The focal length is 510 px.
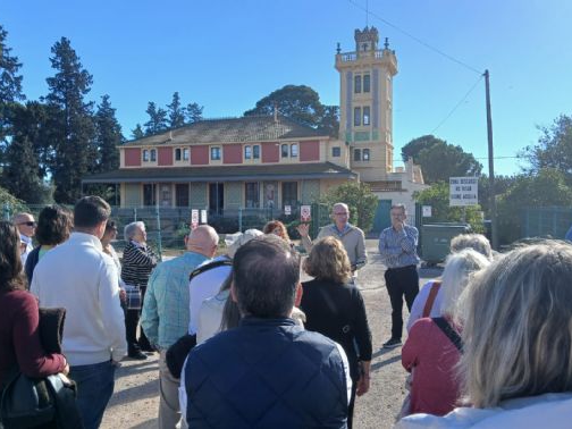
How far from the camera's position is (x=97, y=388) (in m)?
3.37

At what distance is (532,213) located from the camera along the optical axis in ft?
66.7

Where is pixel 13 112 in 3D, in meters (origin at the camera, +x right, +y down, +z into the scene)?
(-26.09, -9.72, 46.92)

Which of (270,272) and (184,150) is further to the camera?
(184,150)

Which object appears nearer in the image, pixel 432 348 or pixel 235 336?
pixel 235 336

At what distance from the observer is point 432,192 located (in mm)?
22509

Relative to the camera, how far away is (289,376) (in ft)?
5.74

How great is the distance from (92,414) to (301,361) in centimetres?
223

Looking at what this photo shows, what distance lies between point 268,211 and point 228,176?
29.2 ft

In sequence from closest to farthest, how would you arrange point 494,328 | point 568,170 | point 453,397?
point 494,328, point 453,397, point 568,170

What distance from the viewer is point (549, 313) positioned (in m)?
1.26

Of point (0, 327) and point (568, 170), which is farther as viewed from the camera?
point (568, 170)

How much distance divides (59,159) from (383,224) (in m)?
32.1

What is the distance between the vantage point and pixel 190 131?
43.9 m

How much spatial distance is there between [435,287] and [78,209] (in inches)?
100

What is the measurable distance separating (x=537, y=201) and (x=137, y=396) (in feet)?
68.3

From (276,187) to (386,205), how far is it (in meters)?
8.38

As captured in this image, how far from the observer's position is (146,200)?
138ft

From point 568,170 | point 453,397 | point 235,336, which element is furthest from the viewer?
point 568,170

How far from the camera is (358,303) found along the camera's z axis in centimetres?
361

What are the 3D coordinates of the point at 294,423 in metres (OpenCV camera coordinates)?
(0.03, 0.71, 1.73)

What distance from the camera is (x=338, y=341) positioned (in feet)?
11.7

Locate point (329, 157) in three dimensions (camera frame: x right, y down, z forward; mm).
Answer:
(3328, -4409, 39138)
